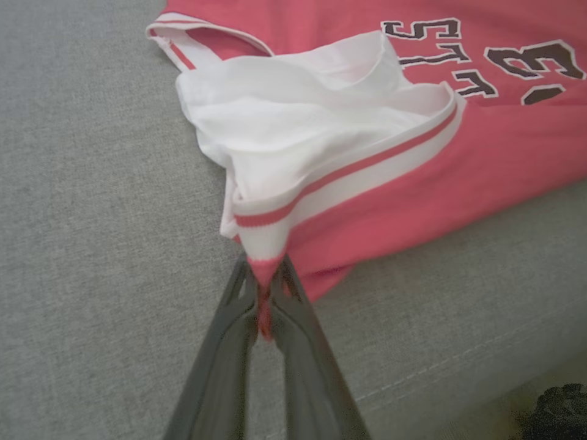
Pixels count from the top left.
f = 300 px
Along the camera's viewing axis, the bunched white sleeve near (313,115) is 12.9cm out.
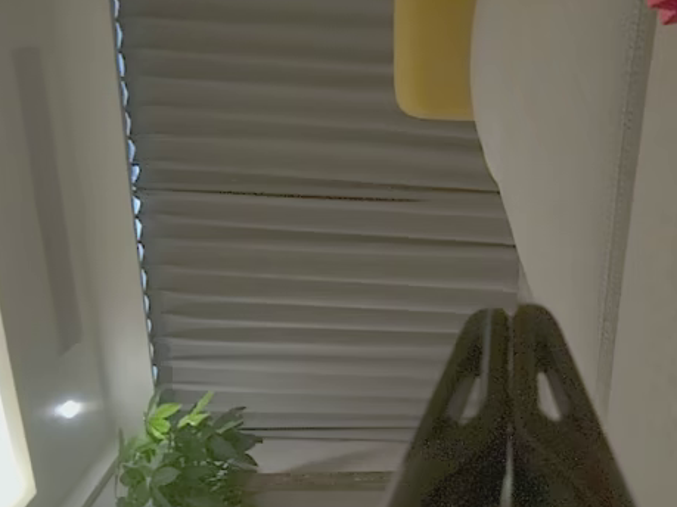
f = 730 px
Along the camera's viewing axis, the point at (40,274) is 392.7cm out.
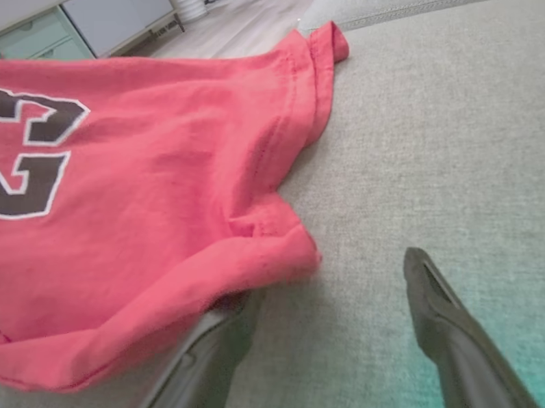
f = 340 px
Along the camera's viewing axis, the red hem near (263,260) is 9.9cm out.
